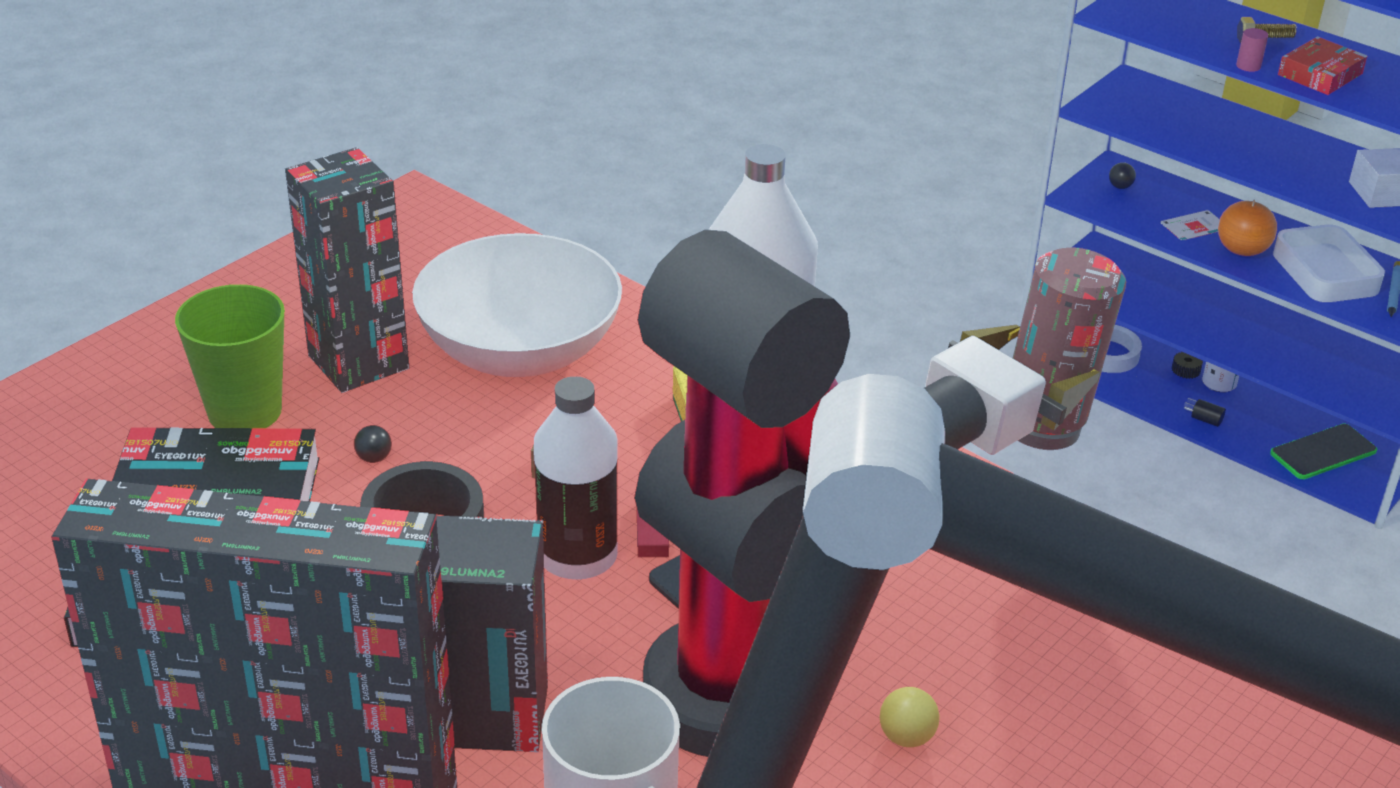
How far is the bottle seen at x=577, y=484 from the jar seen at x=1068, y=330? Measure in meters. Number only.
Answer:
0.39
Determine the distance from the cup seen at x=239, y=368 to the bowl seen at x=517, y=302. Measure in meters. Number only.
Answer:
0.30
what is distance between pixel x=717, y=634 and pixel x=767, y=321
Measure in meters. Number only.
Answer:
0.27
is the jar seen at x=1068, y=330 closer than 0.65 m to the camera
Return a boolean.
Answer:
False
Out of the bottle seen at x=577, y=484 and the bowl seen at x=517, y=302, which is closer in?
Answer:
bottle
